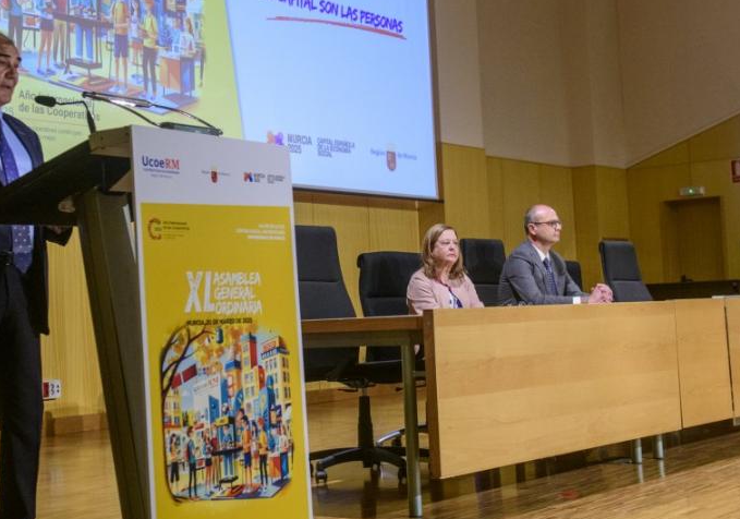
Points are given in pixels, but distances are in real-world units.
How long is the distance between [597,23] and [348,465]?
872cm

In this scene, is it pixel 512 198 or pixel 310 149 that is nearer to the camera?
pixel 310 149

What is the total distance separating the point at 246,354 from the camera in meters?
2.44

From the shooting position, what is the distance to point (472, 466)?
11.5 ft

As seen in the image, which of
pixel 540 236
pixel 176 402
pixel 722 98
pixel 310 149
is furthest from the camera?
pixel 722 98

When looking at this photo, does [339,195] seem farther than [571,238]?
No

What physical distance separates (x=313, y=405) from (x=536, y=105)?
4.91 metres

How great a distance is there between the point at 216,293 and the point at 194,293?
0.06 meters

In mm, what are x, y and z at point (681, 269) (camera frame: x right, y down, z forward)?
(3414, 108, 12891)

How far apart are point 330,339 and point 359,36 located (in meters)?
4.97

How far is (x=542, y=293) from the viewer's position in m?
5.10

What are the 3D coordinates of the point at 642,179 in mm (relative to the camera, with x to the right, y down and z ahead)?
(3020, -893, 12977)

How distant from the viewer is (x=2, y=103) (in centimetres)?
273

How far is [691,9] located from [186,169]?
11.3 metres

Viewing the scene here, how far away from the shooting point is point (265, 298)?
2.51m

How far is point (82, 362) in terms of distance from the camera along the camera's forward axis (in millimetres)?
6891

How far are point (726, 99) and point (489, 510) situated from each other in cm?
968

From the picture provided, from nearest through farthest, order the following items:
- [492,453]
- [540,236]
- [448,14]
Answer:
[492,453], [540,236], [448,14]

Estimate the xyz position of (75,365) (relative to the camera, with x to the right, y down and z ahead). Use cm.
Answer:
(-175, 63, 685)

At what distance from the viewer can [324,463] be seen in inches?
174

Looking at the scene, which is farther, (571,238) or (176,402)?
(571,238)

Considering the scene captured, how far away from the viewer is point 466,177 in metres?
9.95

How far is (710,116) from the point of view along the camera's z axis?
1251 cm
